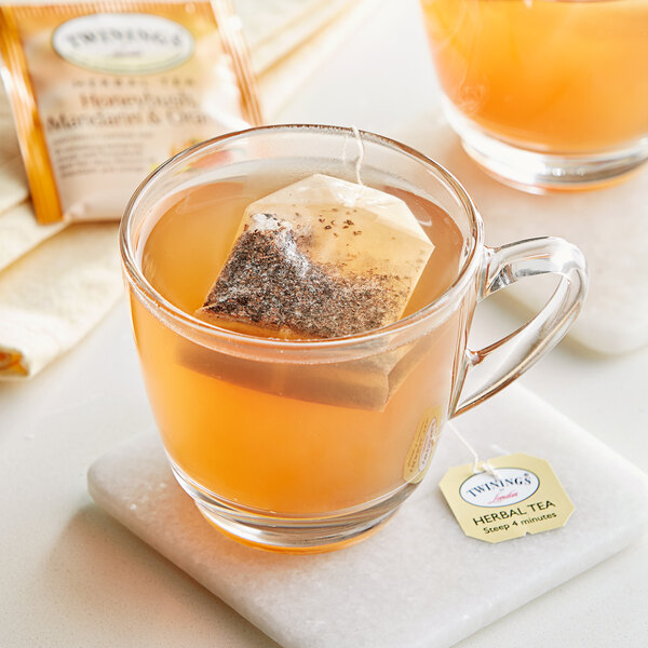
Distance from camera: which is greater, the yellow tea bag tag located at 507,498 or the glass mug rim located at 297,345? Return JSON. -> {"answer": "yellow tea bag tag"}
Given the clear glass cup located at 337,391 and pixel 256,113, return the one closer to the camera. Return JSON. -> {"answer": "clear glass cup located at 337,391"}
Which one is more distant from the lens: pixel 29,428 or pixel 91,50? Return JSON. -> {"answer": "pixel 91,50"}
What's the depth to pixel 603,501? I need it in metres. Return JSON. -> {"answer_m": 0.415}
